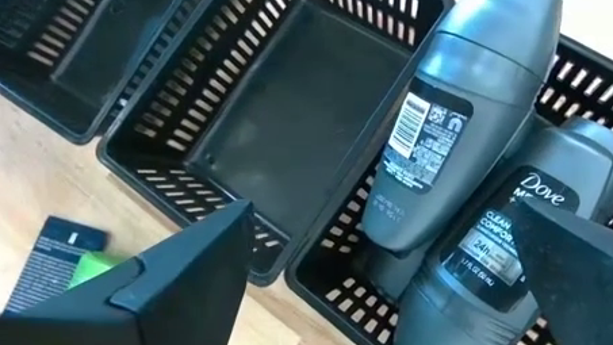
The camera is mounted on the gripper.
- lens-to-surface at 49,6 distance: 29.0cm.
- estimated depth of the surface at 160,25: 23.4cm.
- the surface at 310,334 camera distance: 23.8cm.
